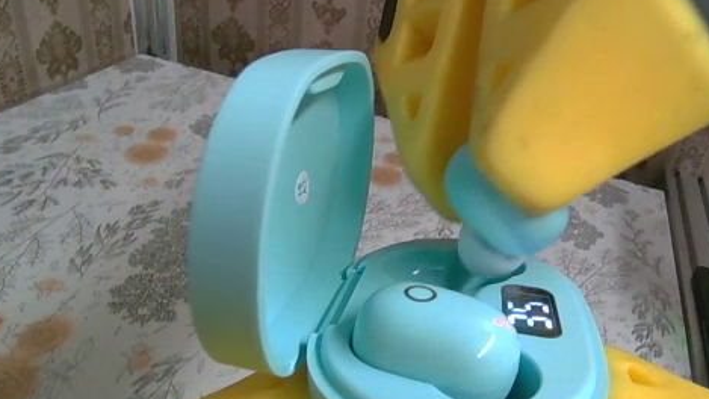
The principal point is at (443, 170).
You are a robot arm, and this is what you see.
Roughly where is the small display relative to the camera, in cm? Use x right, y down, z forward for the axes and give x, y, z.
(1.3, 2.1, 8.6)
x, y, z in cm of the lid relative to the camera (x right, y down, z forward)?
(-1.9, 0.1, 5.7)
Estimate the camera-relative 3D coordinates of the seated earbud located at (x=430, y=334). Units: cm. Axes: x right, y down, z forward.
(-0.2, 1.9, 6.8)
